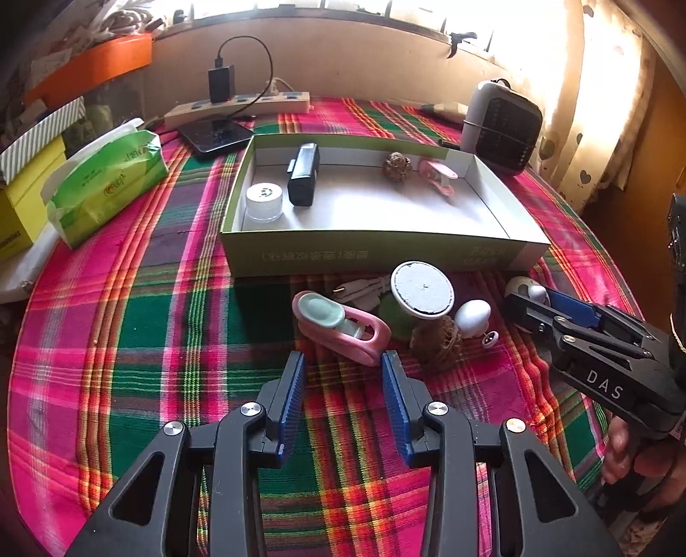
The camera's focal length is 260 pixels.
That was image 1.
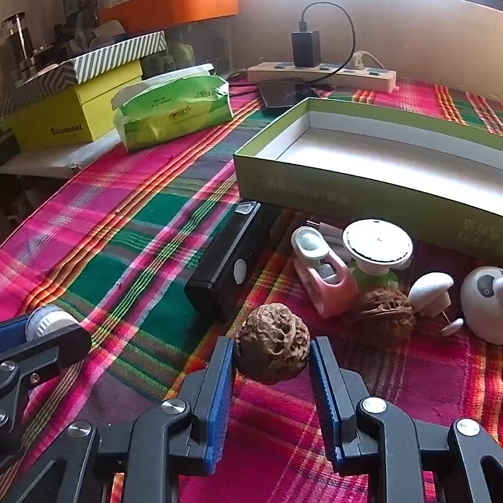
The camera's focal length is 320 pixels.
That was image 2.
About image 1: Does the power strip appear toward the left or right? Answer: left
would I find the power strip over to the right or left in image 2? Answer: right
